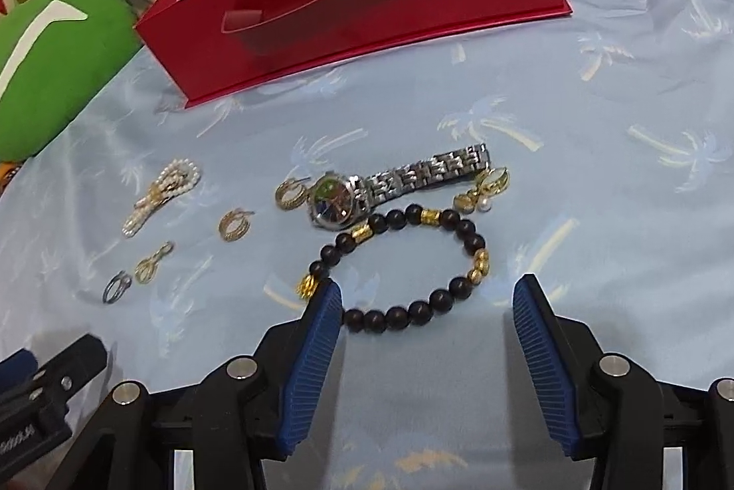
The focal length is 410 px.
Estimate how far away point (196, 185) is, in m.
0.229
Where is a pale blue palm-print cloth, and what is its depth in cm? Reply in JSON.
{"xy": [730, 149], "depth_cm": 15.5}
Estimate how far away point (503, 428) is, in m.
0.107
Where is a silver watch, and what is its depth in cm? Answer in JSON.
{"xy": [339, 199], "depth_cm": 17.5}
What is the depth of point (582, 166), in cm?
16.9
